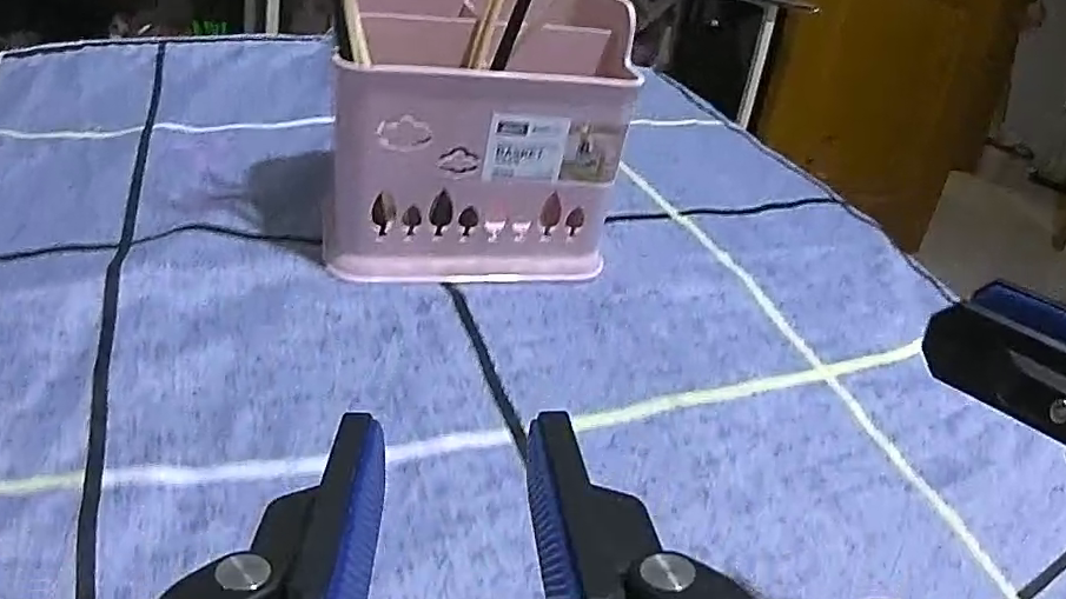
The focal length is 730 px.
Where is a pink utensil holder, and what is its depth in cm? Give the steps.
Position in the image: (459, 174)
Opposite edges: (335, 120), (626, 135)
Span in pixels = √((626 − 335)² + (135 − 120)²) = 291 px
True span ≈ 13.8 cm
Depth = focal length × true span / span in pixels = 730 × 13.8 / 291 = 34.6 cm
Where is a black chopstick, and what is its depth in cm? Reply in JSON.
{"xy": [518, 15], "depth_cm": 30.4}
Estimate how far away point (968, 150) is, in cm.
275.4
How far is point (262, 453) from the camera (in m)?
0.253
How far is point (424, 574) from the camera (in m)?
0.219
